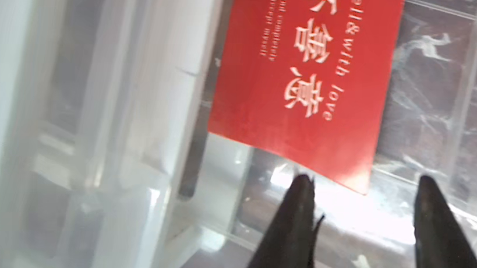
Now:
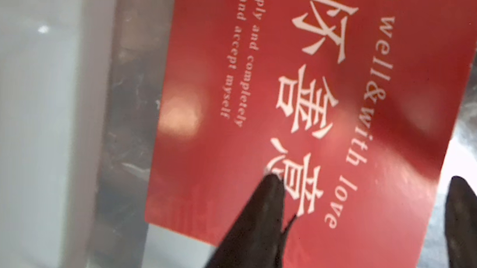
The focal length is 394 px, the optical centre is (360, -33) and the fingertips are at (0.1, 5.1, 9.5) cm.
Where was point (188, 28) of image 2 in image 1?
[243, 2]
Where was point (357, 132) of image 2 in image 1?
[343, 54]
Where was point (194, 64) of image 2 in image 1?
[246, 24]
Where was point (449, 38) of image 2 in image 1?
out of view
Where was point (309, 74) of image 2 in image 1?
[315, 23]
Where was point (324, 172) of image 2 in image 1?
[323, 85]
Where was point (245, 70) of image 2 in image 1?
[276, 24]
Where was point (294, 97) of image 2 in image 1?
[305, 38]
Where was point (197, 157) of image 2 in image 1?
[244, 84]
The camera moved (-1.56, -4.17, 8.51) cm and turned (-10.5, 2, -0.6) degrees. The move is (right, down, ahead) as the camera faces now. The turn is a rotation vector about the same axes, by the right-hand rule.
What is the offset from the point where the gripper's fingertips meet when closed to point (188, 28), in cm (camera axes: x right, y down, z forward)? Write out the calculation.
In image 1: (243, 2)
Lens distortion: small
Without the rotation = (243, 2) rotated by (10.5, -2, 0.6) degrees = (228, -72)
Disparity in y = -72 − 28 = -100 px
Pixels from centre = -72 − (-33) = -39 px
Depth = (focal length × move down − pixels from centre × move ahead) / disparity = (394 × (-4.17) − (-39) × 8.51) / (-100) = (-1642.98 − (-331.89)) / (-100) = -1311.09 / (-100) = 13.1 cm
Right of the camera = (x − centre x) × depth / focal length = (188 − 360) × 13.1 / 394 = -5.7 cm
Down from the camera = (y − centre y) × depth / focal length = (28 − (-33)) × 13.1 / 394 = 2.0 cm
Offset = (right, down, depth) − fingertips = (-5.7, 2.0, 13.1) − (0.1, 5.1, 9.5) = (-5.8, -3.1, 3.6) cm
Would the fingertips close on that exact spot? no
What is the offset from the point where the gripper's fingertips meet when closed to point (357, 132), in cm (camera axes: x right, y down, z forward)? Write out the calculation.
In image 1: (343, 54)
Lens distortion: small
Without the rotation = (343, 54) rotated by (10.5, -2, 0.6) degrees = (329, -20)
Disparity in y = -20 − 132 = -152 px
Pixels from centre = -20 − (-33) = 13 px
Depth = (focal length × move down − pixels from centre × move ahead) / disparity = (394 × (-4.17) − 13 × 8.51) / (-152) = (-1642.98 − 110.63) / (-152) = -1753.61 / (-152) = 11.5 cm
Right of the camera ≈ -0.1 cm
Down from the camera ≈ 4.5 cm
Offset = (right, down, depth) − fingertips = (-0.1, 4.5, 11.5) − (0.1, 5.1, 9.5) = (-0.2, -0.6, 2.0) cm
Would the fingertips close on that exact spot? no
